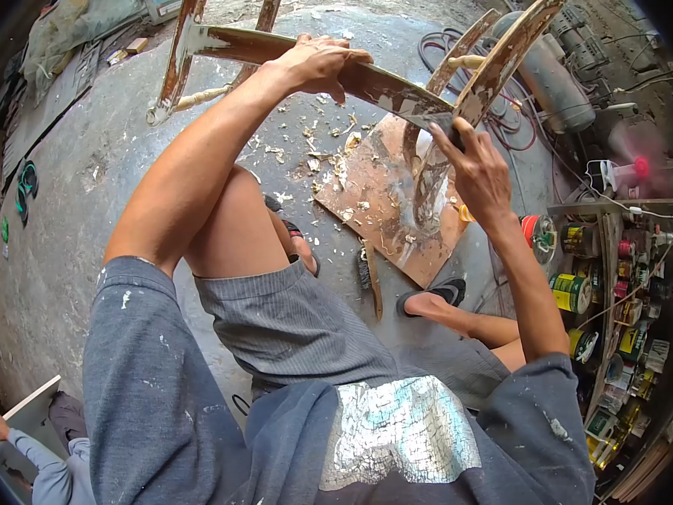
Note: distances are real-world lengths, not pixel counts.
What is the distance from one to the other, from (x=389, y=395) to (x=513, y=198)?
0.954m

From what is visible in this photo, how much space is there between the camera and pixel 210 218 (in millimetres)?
213

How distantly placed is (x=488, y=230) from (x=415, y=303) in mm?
443

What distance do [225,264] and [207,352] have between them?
0.623 m

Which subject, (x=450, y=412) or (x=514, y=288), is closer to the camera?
(x=450, y=412)

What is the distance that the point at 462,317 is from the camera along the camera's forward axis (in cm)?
58.8

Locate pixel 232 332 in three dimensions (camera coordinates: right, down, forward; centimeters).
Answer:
(-12.1, 9.3, 27.4)

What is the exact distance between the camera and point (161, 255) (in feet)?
0.511

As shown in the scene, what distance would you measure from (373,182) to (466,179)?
1.437 ft

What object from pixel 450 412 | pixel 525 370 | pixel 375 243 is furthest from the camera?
pixel 375 243

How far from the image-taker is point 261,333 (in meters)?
0.277

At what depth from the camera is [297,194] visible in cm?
70.2

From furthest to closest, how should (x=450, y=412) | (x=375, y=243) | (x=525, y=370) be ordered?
(x=375, y=243) > (x=525, y=370) > (x=450, y=412)

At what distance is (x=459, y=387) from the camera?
0.399 metres

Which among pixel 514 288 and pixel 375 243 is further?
pixel 375 243

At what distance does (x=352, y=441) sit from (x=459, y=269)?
2.417 feet

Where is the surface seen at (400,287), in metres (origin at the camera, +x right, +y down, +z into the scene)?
(0.197, 0.108, 0.779)

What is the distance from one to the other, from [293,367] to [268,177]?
0.541m

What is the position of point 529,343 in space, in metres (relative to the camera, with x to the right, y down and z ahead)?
(0.269, 0.125, 0.267)

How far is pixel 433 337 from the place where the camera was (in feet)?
2.638

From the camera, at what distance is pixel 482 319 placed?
21.07 inches

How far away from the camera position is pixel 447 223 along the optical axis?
0.775m
